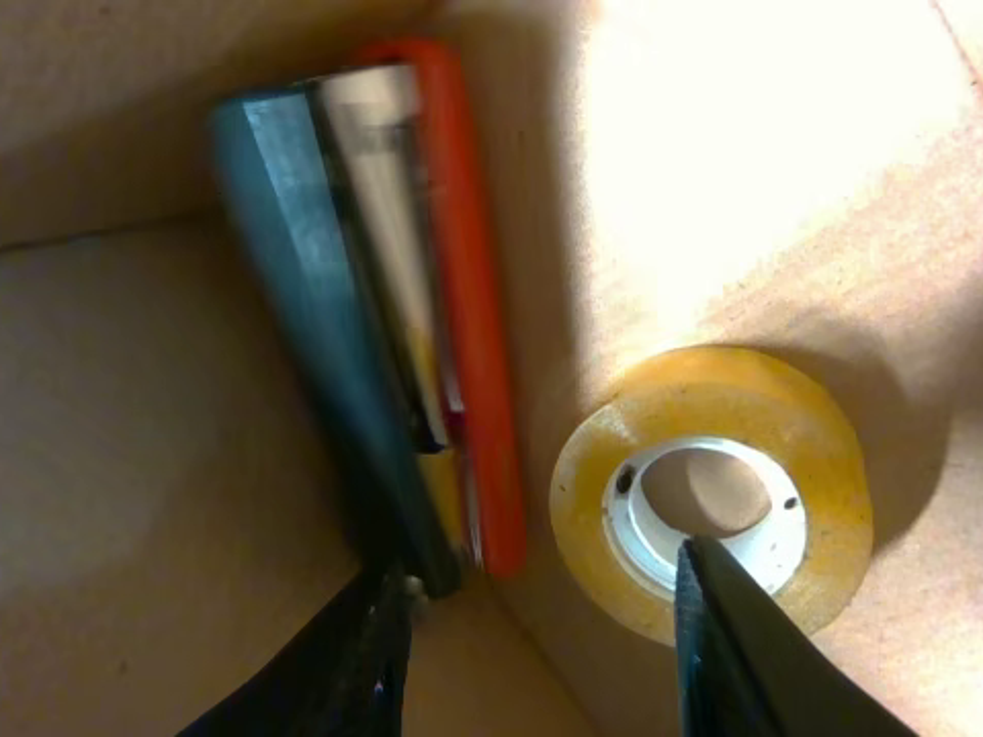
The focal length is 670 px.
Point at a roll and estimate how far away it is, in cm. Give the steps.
Location: (719, 428)
Edge pixels: (552, 506), (864, 480)
Span in pixels = √((864 − 552)² + (506 − 480)²) = 313 px
Real span ≈ 5.5 cm
Distance from the camera = focal length × real span / span in pixels = 670 × 5.5 / 313 = 11.8 cm
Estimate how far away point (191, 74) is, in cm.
9.5
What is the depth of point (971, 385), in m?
0.111
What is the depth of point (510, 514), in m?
0.141
